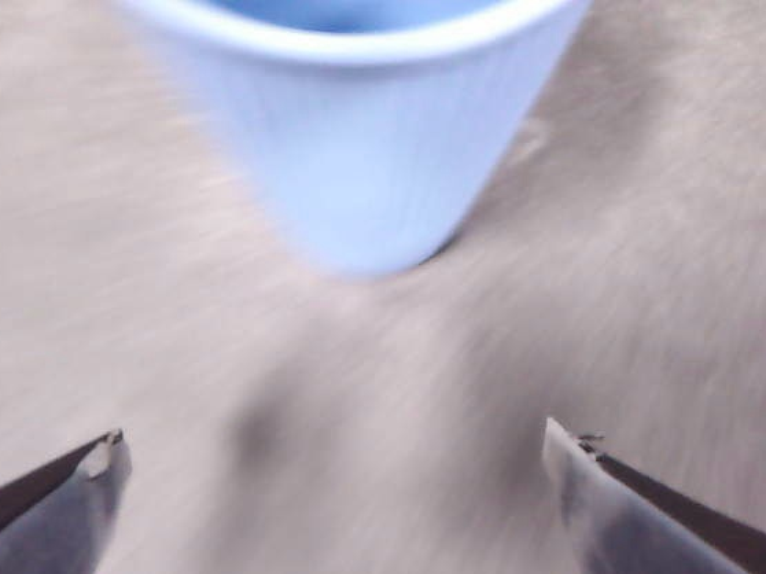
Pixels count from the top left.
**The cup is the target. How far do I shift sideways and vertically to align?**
0.4 cm right; 6.9 cm up

